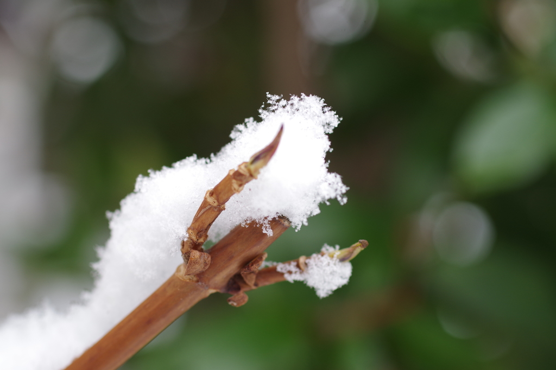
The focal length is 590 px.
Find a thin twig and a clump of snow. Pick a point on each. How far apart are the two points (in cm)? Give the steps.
Thin twig: at (219, 206), depth: about 7.4 cm
Clump of snow: at (319, 272), depth: about 8.6 cm
Gap across the image: about 1.7 cm
Depth gap = 8.6 - 7.4 = 1.2 cm
Distance = sqrt(gap across the image^2 + depth gap^2) = sqrt(1.7^2 + 1.2^2) = 2.1 cm
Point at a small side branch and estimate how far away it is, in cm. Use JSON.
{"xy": [276, 276], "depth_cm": 8.5}
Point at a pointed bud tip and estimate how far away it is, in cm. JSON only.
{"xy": [264, 155], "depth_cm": 6.7}
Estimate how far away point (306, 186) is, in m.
0.078
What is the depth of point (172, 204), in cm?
8.5
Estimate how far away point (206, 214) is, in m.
0.075
